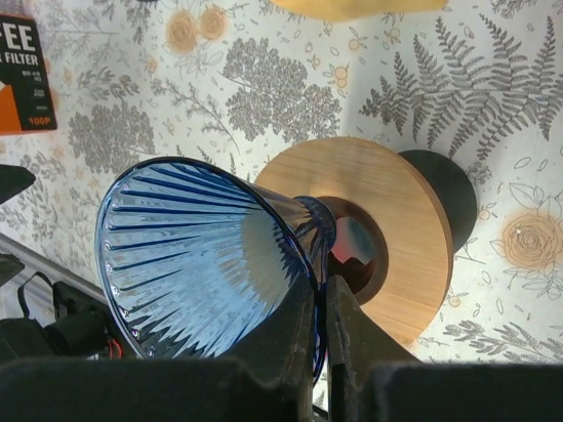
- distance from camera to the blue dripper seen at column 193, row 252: 19 cm
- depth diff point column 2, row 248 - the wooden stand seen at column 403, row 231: 54 cm
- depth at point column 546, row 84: 28 cm
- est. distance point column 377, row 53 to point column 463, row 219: 14 cm
